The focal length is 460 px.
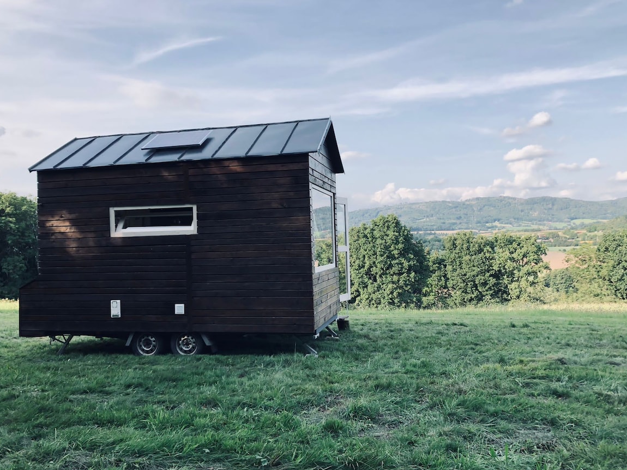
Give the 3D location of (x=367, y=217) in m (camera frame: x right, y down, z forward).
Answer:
(4.44, -1.42, 38.09)

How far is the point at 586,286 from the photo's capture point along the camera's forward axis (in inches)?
1602

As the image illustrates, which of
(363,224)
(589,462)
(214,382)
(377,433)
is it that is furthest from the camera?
(363,224)

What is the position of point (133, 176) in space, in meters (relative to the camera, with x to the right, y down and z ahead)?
(-2.80, -0.91, 7.17)

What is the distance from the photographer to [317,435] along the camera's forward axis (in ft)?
12.0

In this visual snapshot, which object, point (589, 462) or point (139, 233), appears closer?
point (589, 462)

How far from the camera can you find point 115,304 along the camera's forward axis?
7.17m

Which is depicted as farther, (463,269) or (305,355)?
(463,269)

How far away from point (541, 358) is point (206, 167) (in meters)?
5.57

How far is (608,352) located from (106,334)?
25.5ft

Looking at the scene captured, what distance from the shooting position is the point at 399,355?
6851 millimetres

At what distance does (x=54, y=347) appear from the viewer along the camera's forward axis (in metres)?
7.99

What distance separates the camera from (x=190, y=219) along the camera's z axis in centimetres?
727

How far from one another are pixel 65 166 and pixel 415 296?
28.2 m

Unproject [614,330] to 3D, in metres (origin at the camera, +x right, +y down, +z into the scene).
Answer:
(6.03, 1.92, 9.21)

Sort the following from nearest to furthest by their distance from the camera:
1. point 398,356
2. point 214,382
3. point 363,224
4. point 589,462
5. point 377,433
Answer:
point 589,462 < point 377,433 < point 214,382 < point 398,356 < point 363,224

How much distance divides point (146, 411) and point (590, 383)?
15.7ft

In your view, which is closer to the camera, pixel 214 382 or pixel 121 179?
pixel 214 382

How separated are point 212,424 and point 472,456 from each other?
2.09 metres

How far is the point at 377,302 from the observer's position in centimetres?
3251

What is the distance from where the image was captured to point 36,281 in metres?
7.45

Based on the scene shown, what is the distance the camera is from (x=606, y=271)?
38583 mm

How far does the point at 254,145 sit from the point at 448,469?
5285mm
